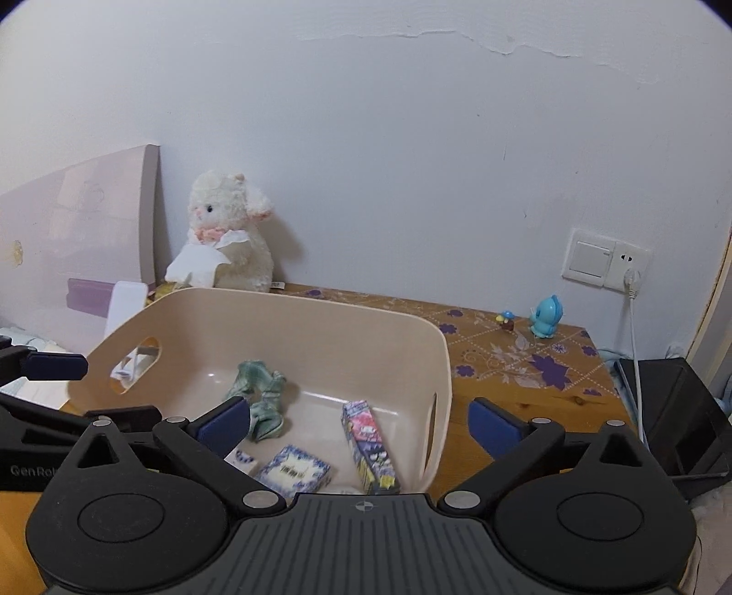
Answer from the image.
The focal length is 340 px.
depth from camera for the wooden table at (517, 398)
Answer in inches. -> 15.3 in
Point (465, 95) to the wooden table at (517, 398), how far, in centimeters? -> 43.5 cm
